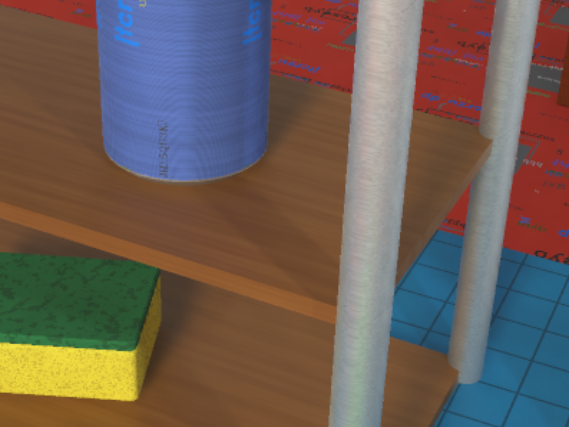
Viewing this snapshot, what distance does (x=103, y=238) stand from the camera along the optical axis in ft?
1.55

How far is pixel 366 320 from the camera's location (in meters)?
0.42

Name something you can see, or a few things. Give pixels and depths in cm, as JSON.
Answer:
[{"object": "sponge", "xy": [39, 325], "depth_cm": 59.0}, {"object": "can", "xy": [182, 45], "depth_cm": 46.5}]

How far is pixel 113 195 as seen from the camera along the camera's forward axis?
19.51 inches

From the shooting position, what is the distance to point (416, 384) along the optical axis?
0.62m

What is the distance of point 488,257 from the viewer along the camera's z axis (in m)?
0.59

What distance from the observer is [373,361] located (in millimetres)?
428

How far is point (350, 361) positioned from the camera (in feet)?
1.41

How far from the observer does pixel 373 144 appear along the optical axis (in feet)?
1.24
